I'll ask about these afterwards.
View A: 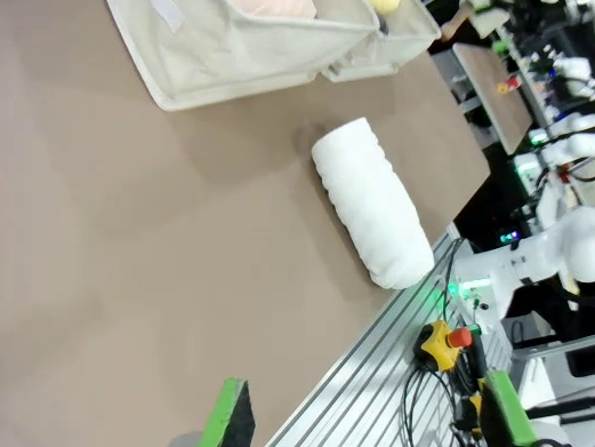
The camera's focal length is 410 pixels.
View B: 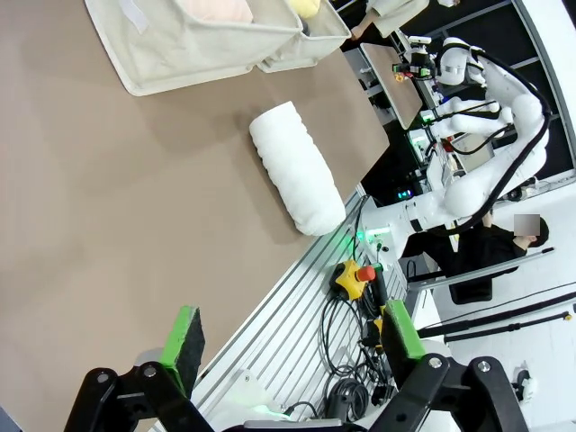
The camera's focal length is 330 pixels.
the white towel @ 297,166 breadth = 87mm
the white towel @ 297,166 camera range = 483mm
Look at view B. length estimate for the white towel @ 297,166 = 208mm
